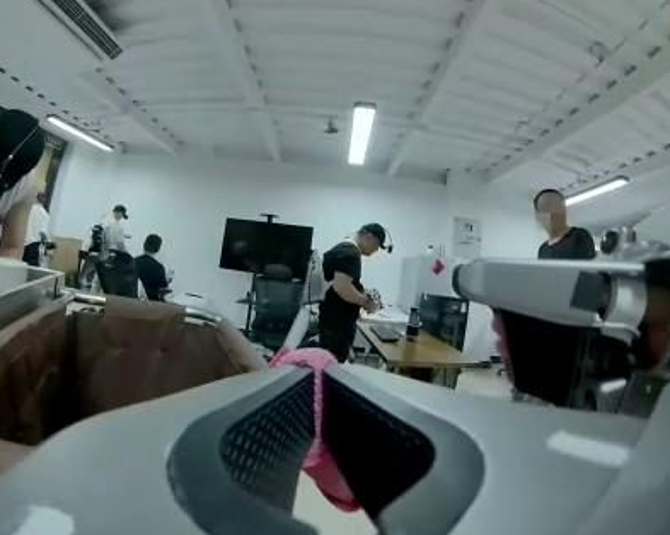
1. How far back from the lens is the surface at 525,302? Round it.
Roughly 13 centimetres from the viewpoint.
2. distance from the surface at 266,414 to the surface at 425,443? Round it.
Around 5 centimetres.
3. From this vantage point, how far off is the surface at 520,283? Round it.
Somewhere near 13 centimetres.
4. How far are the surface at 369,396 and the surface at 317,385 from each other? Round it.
About 3 centimetres apart.
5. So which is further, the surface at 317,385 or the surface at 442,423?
Probably the surface at 317,385.
